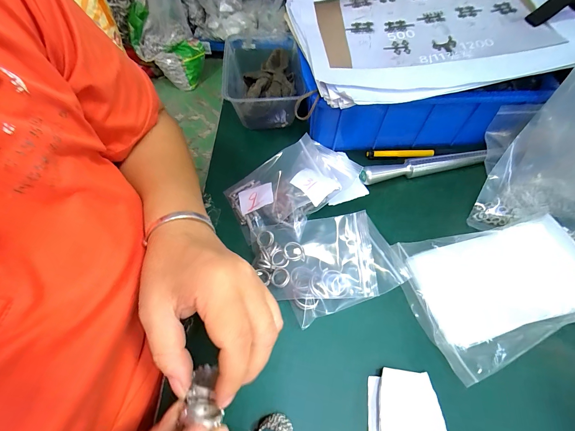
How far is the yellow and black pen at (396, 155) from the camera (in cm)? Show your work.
Opposite edges: (366, 155), (434, 153)
True size parallel to the image plane ≈ 9.2 cm
Apparent size = √((434 - 366)² + (155 - 153)²) = 68 px
Focal length ≈ 260 px
Depth = focal length · true size / apparent size = 260 · 9.2 / 68 = 35.2 cm
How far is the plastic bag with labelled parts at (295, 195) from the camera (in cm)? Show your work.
Opposite edges: (237, 219), (360, 165)
True size parallel to the image plane ≈ 15.4 cm
Apparent size = √((360 - 237)² + (219 - 165)²) = 134 px
Depth = focal length · true size / apparent size = 260 · 15.4 / 134 = 29.9 cm
